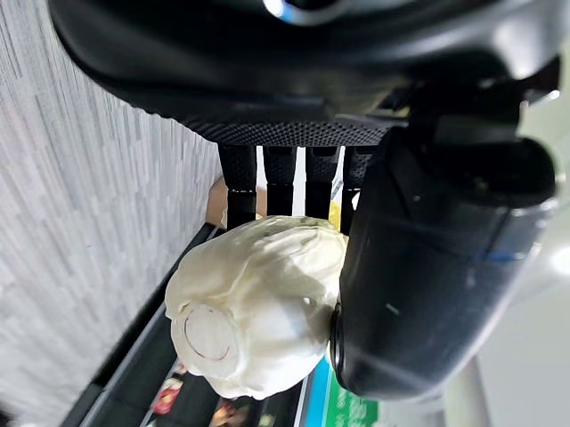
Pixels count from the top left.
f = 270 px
Q: Quick one: the spot at pixel [368, 378] nearer the lens than the spot at pixel [171, 300]?
A: yes
Q: Am I right that the spot at pixel [18, 181] is closer to the camera than the spot at pixel [197, 336], or not?
A: no
Q: Tell me how far into the scene the spot at pixel [273, 132] sits, measured from the camera. Measure in inches. Number only.
A: 3.2
Q: what is distance between the spot at pixel [273, 132] and the spot at pixel [359, 120]
Measure in inches. Number only.
A: 1.1
